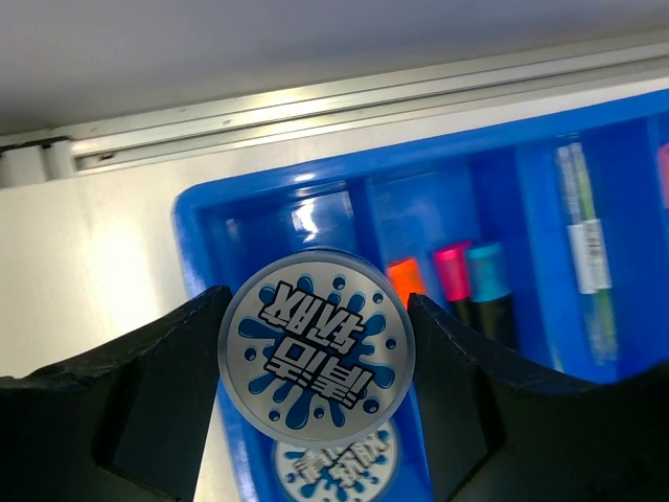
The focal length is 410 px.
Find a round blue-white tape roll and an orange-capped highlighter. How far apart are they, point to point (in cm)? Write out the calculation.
Round blue-white tape roll: at (317, 349), depth ≈ 12.9 cm
Orange-capped highlighter: at (402, 272), depth ≈ 25.2 cm
Gap in the image plane ≈ 5.1 cm
Depth gap = 25.2 - 12.9 = 12.3 cm
Total distance = √(gap in the image plane² + depth gap²) = √(5.1² + 12.3²) = 13.3 cm
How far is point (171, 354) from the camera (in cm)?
9.7
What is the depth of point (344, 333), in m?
0.129
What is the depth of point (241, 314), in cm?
12.9
